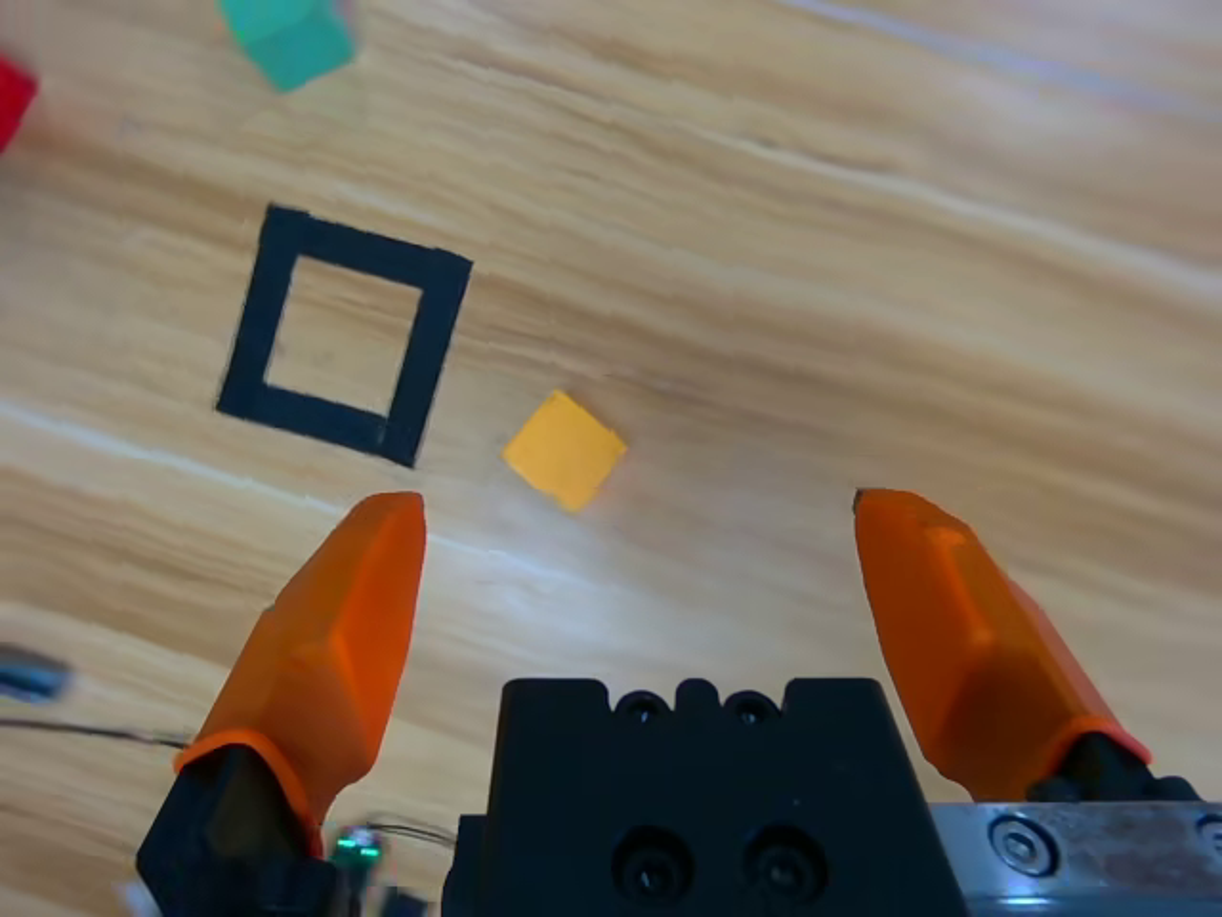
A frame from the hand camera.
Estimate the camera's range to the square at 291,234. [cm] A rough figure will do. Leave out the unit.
35
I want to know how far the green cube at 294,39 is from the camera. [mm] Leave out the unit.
319
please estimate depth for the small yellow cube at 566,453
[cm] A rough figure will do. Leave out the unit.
33
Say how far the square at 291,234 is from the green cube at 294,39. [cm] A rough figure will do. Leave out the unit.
8
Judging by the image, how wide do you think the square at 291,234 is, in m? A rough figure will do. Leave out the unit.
0.10
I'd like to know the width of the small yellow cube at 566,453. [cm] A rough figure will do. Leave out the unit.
4
